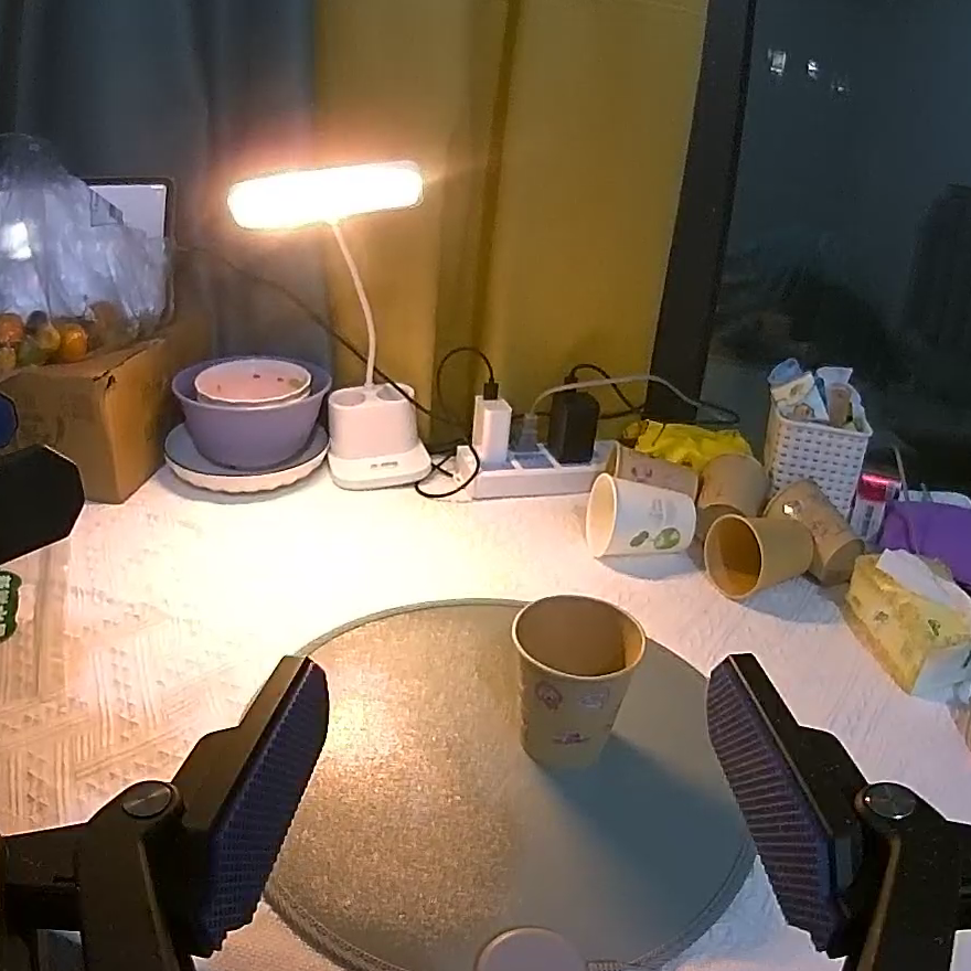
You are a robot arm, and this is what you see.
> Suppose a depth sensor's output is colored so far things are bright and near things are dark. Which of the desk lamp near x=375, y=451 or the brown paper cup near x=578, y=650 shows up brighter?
the desk lamp
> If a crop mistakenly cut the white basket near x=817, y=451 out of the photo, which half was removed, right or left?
right
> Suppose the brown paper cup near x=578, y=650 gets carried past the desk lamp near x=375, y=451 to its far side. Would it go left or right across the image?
left
